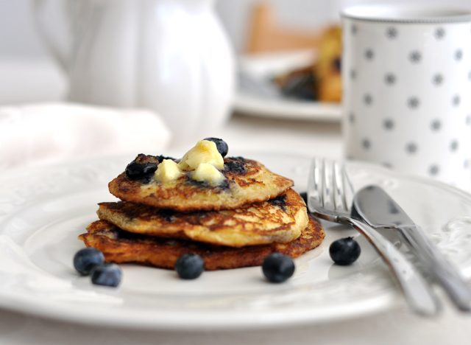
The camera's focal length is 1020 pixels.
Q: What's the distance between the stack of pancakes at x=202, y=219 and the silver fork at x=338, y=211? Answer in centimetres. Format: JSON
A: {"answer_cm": 8.8}
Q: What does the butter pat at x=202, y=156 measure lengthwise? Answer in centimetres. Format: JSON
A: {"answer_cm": 1.8}
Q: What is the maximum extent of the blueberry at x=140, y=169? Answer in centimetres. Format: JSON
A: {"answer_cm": 1.3}
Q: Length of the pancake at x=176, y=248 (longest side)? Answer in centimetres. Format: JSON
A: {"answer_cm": 9.9}
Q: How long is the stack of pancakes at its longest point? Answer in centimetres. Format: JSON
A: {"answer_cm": 10.1}
